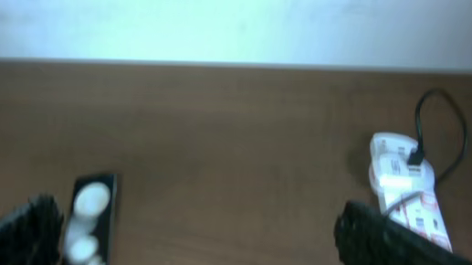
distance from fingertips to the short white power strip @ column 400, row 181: 0.381 metres
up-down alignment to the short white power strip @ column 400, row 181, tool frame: 0.174 metres down
